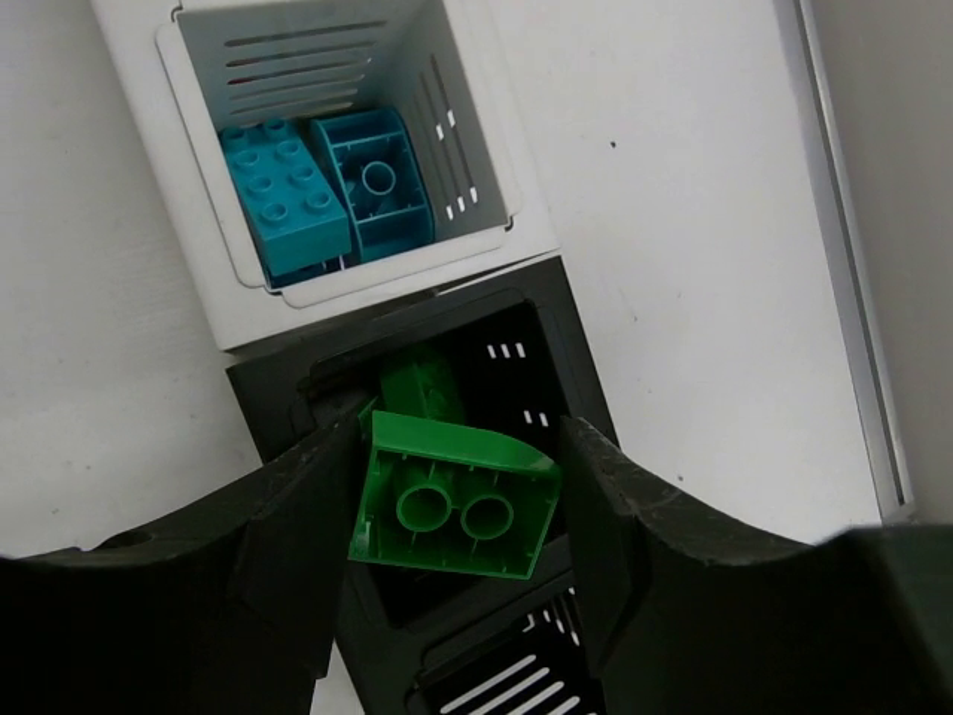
[request] What gripper opening do I need for the green lego near 457,498? Tell me briefly.
[reply] A grasp on the green lego near 457,498 requires a jaw opening of about 0.045 m.
